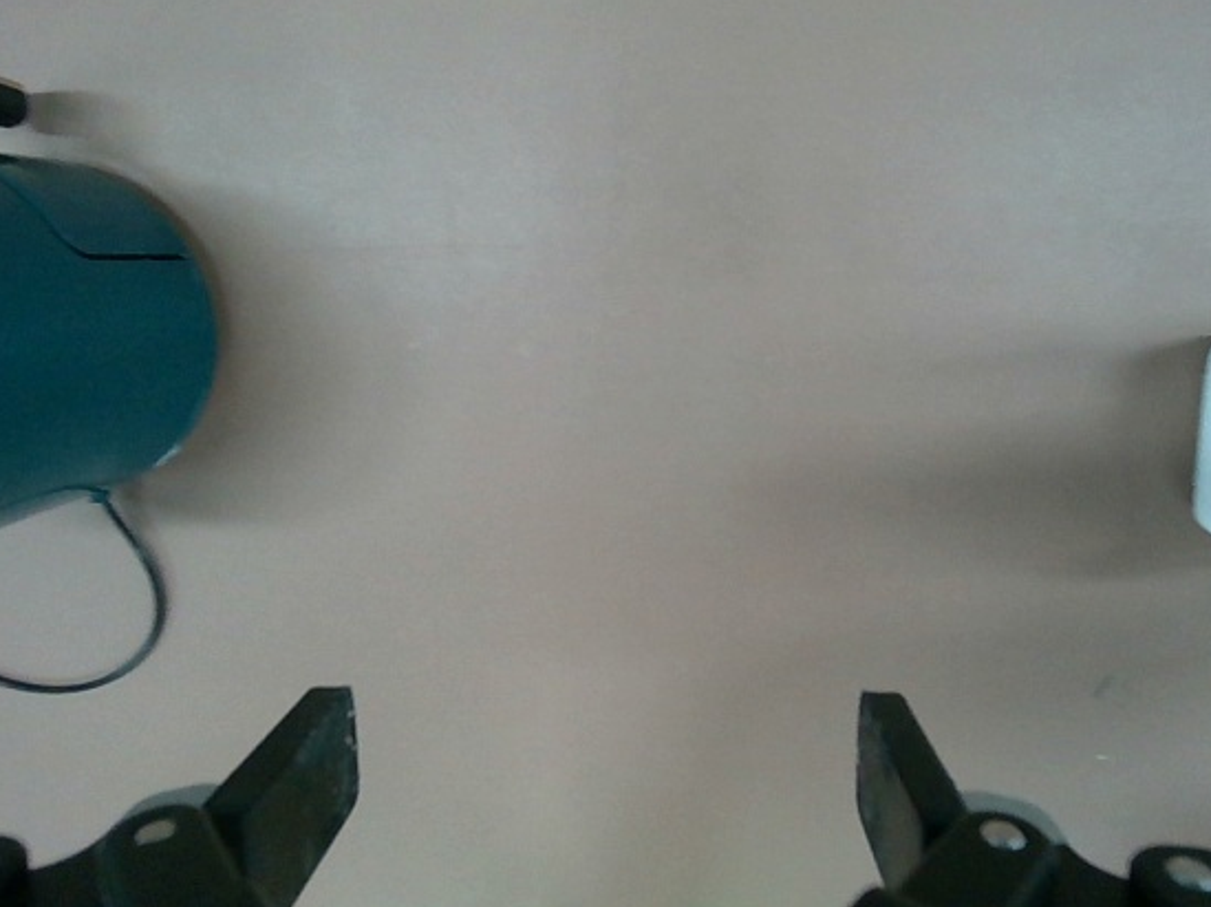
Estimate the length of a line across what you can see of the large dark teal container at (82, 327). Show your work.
True size ≈ 21.0 cm
Edges: (81, 166), (81, 493)
Size in the image = 493 − 166 = 327 px
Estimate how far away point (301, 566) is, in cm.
63.6
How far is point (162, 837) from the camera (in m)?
0.104
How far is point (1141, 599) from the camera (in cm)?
62.5
